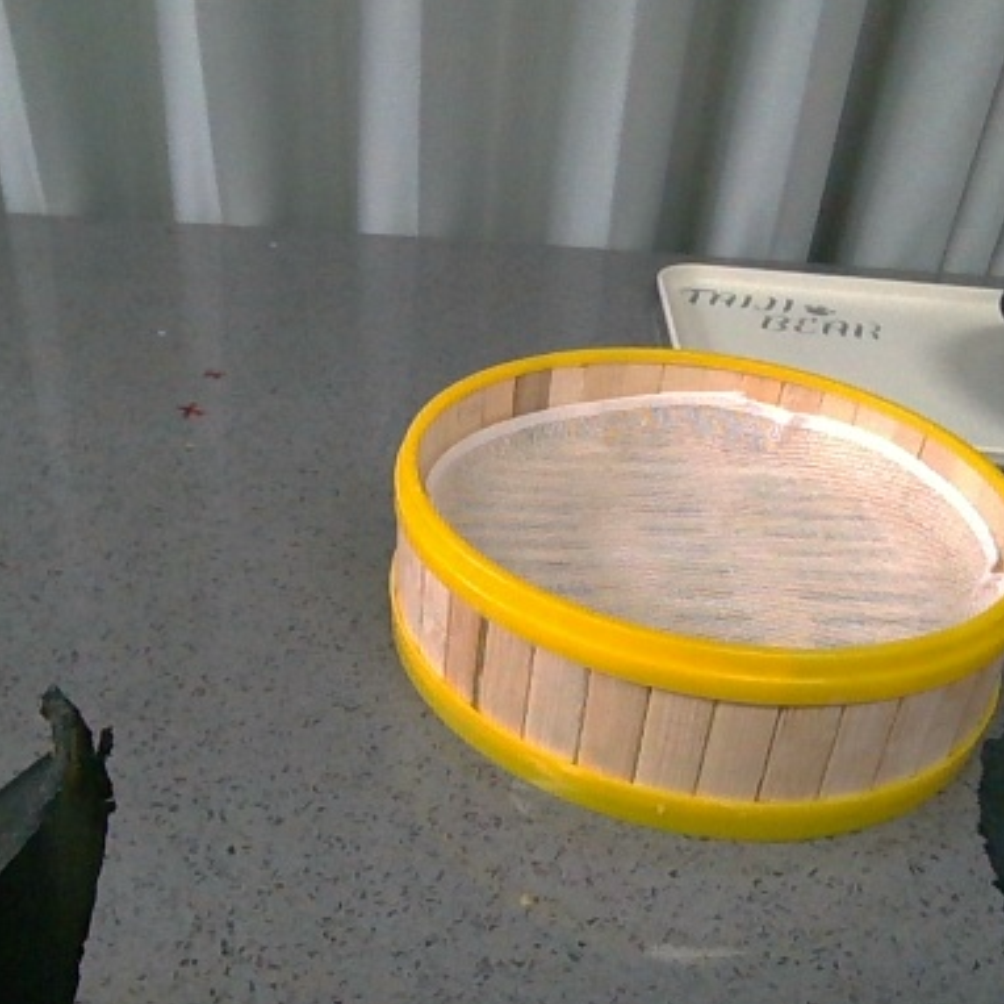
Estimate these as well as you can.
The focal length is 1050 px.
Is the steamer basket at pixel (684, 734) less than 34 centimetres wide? Yep.
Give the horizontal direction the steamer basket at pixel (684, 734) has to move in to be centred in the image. Left.
